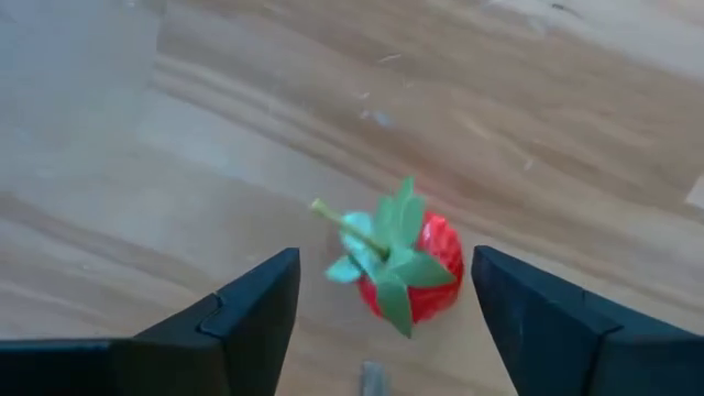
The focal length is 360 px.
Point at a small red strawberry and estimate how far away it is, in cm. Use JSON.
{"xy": [402, 263], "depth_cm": 10.1}
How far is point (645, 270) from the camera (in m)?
0.115
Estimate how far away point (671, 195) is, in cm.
11.0
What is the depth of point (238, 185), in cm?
11.6
